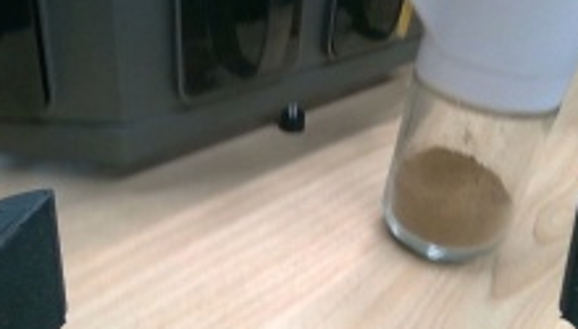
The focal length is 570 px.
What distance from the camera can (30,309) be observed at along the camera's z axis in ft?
0.270

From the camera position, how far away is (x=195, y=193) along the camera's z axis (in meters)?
0.303

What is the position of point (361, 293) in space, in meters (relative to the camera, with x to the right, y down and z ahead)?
(0.031, 0.057, 0.253)

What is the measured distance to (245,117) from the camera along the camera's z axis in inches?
13.52

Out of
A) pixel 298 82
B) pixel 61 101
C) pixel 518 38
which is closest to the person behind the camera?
pixel 518 38

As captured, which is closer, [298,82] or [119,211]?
[119,211]

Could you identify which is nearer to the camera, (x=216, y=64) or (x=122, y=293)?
(x=122, y=293)

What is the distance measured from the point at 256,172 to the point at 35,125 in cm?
12.3

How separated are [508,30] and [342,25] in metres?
0.149

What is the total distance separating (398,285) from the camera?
0.859ft

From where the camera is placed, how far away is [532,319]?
25.5cm

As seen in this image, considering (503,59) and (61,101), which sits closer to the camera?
(503,59)

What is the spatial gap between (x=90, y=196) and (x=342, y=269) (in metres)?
0.134

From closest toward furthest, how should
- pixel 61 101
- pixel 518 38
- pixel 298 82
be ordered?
pixel 518 38 → pixel 61 101 → pixel 298 82

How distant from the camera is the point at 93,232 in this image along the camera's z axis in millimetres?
262

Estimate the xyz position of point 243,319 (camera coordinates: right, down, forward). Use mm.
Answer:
(-19, 63, 229)

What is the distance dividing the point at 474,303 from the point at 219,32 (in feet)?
0.582

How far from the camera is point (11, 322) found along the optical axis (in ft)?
0.252

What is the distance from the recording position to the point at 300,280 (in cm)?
25.5

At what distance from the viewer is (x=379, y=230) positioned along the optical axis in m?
0.298

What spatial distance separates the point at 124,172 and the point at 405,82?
26.7 cm

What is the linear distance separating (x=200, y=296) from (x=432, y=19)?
14.9cm

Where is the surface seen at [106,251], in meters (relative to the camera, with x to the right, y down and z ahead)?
(-0.083, 0.039, 0.253)
